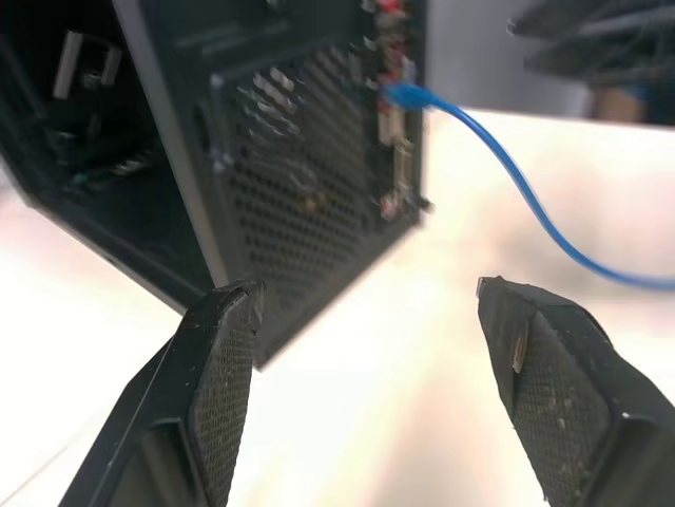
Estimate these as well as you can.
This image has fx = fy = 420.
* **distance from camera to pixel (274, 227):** 21.7 centimetres
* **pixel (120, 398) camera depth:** 6.3 centimetres
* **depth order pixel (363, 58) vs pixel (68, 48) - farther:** pixel (68, 48)
